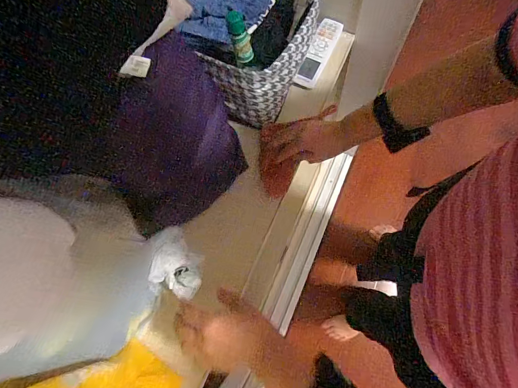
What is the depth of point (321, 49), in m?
0.654
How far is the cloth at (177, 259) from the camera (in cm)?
49.9
